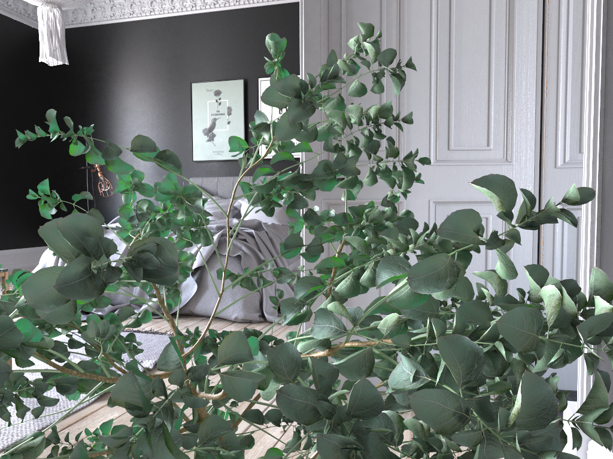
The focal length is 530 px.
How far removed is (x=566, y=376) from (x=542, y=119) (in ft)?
3.93

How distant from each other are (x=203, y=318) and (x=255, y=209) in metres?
2.36

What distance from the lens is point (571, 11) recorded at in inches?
94.2

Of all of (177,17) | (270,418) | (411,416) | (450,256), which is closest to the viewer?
(450,256)

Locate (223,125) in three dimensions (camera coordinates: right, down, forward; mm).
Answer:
(-1116, -1549, 7144)

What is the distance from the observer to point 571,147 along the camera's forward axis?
2437mm

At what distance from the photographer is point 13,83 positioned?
724cm

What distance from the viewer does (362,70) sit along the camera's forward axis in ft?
7.95

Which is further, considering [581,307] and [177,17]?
[177,17]

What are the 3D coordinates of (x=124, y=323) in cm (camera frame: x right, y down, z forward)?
(-138, 63, 402)

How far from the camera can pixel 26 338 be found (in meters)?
0.43

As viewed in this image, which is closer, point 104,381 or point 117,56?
point 104,381

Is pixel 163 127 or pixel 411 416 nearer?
pixel 411 416

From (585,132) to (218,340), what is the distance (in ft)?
8.79

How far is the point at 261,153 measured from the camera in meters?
7.02

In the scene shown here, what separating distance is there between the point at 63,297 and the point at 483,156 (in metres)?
2.36

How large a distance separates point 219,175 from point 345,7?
5050 mm

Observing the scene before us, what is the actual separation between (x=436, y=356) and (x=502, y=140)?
183 centimetres

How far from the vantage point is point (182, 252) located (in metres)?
1.00

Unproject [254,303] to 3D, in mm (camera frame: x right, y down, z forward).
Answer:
(-403, 491, 4080)

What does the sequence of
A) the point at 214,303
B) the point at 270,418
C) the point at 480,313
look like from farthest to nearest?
1. the point at 214,303
2. the point at 270,418
3. the point at 480,313

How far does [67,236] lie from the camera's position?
0.31m

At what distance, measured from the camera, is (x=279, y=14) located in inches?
271
